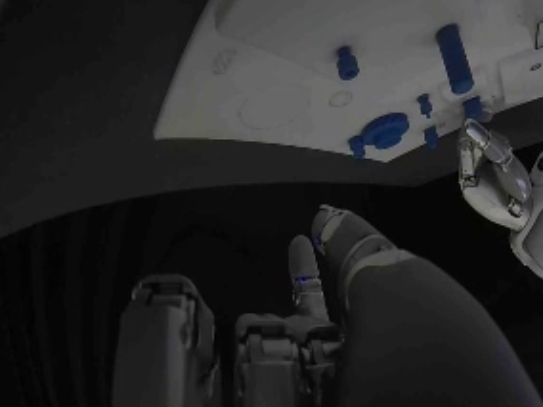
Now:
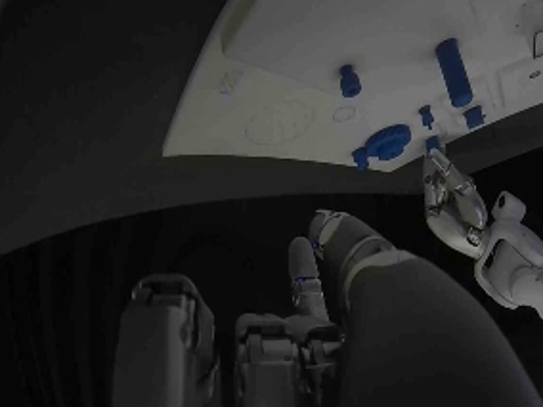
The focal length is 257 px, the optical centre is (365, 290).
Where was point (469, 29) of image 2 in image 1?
[470, 16]
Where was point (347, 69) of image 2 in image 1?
[344, 51]
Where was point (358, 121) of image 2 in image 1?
[355, 107]
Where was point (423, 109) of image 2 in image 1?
[421, 98]
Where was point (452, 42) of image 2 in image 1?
[453, 28]
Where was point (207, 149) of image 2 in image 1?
[200, 133]
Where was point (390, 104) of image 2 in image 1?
[389, 90]
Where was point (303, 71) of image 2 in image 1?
[299, 52]
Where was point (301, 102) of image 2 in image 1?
[297, 85]
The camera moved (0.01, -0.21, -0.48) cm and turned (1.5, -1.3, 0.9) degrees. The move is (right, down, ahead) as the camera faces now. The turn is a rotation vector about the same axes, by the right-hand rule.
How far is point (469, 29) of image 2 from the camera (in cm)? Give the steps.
In image 1: (470, 16)
Lens distortion: too large to triangulate
Depth ≈ 12.9 cm
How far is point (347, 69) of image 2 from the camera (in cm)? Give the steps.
In image 1: (344, 51)
Lens distortion: too large to triangulate
Depth ≈ 14.1 cm
